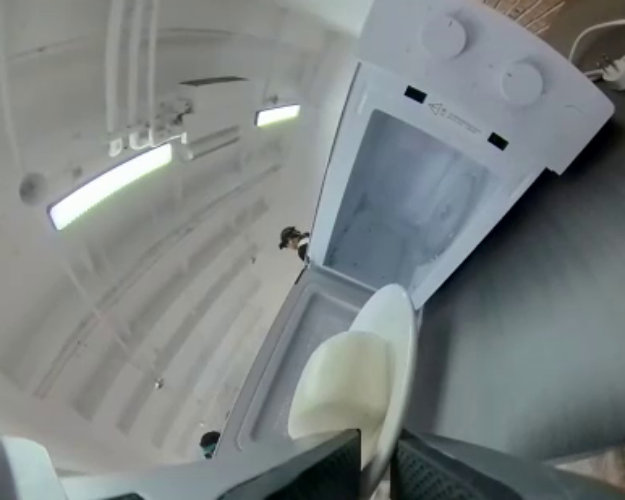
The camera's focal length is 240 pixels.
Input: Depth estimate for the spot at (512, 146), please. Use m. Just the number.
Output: 0.22
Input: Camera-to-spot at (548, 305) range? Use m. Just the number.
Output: 0.15
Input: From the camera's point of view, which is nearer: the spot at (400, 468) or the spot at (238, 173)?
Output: spot at (400, 468)
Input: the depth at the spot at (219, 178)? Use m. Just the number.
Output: 4.12
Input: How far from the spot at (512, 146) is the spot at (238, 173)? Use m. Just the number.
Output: 4.80
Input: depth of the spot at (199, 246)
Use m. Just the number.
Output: 4.43
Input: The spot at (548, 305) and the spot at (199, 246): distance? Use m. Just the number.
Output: 4.82
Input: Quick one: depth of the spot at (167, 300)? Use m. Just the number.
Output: 3.92
